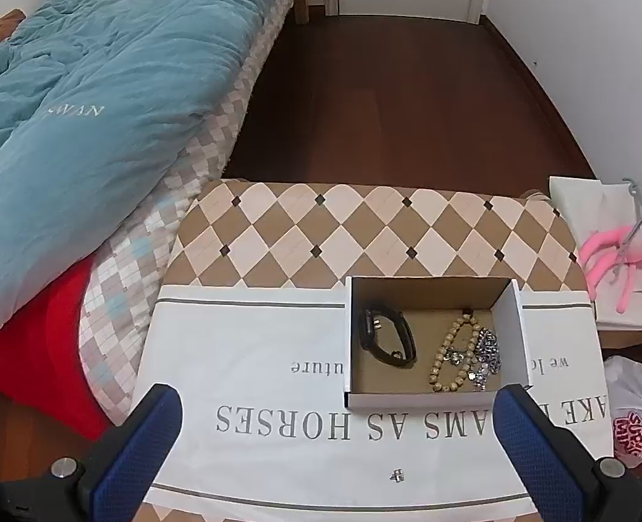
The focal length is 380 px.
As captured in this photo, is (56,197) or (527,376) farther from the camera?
(56,197)

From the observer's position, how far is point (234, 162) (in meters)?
1.248

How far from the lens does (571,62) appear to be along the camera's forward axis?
3.489 ft

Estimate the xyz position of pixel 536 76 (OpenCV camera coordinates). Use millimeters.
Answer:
(971, -856, 1381)

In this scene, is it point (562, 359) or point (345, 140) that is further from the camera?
point (345, 140)

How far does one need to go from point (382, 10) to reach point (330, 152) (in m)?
1.368

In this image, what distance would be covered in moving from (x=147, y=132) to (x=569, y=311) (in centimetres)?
61.7

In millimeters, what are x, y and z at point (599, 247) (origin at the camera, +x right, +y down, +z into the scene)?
(668, -40, 735)

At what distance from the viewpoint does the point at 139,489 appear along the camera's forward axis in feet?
0.253

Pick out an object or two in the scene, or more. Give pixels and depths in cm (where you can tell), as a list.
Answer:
- beige bead bracelet (447, 360)
- black band (387, 337)
- silver chain (485, 360)
- small open cardboard box (516, 333): 34.7 cm
- blue quilt (86, 104): 43.1 cm
- white plastic bag (639, 416): 55.1 cm

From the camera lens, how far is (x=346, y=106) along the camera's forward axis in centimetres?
139.1

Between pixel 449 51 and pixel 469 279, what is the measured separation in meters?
1.767

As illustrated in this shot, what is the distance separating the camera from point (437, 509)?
30.9 cm

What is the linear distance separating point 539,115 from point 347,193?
134.2 centimetres

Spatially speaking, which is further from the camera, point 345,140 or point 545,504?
point 345,140

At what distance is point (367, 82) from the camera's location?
4.884 feet

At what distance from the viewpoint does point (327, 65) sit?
158.3cm

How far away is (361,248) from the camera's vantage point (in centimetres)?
48.4
